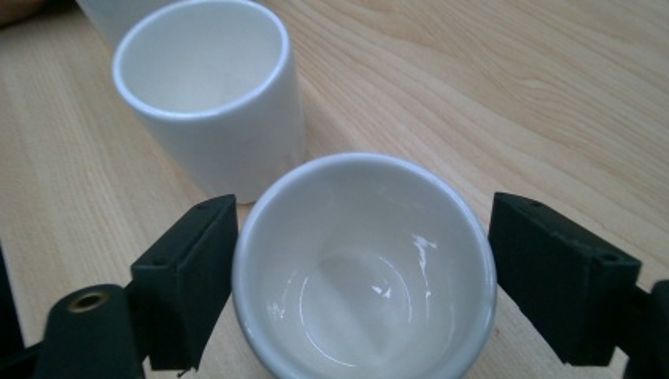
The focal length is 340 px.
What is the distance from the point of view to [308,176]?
9.7 centimetres

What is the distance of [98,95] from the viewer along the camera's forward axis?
202mm

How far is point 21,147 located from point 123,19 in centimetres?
9.7

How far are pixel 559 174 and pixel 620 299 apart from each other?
0.13m

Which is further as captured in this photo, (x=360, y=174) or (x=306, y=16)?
(x=306, y=16)

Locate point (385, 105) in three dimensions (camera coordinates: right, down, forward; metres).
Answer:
(0.029, -0.047, 0.194)

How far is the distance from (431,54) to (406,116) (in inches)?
2.08

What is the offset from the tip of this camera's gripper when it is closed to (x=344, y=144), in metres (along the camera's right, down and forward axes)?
(-0.003, -0.030, 0.069)

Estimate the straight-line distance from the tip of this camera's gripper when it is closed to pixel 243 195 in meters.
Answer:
0.06

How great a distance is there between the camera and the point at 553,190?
0.545ft

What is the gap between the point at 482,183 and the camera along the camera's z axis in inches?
6.64

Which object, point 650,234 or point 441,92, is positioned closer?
point 650,234

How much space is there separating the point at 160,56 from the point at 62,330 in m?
0.11

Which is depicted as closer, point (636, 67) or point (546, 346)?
point (546, 346)

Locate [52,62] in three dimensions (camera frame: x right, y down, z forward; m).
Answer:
(-0.179, -0.081, 0.217)

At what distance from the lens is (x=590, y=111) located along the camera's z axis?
188 mm

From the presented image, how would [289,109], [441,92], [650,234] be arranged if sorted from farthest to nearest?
[441,92] → [650,234] → [289,109]

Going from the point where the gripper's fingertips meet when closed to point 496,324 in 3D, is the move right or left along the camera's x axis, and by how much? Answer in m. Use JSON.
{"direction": "right", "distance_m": 0.057}

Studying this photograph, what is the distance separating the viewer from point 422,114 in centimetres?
19.0

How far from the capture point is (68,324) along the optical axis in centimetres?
5.4

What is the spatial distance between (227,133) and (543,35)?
214 millimetres

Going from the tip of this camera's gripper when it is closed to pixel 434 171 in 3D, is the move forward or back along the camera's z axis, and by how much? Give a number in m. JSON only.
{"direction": "forward", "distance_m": 0.060}

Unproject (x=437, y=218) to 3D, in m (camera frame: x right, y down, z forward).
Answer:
(0.026, 0.007, 0.085)

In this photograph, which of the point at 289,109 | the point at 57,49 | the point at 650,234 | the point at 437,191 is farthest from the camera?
the point at 57,49

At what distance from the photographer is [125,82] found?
114mm

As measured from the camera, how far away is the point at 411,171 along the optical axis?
8.9cm

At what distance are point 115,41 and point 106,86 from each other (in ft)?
0.15
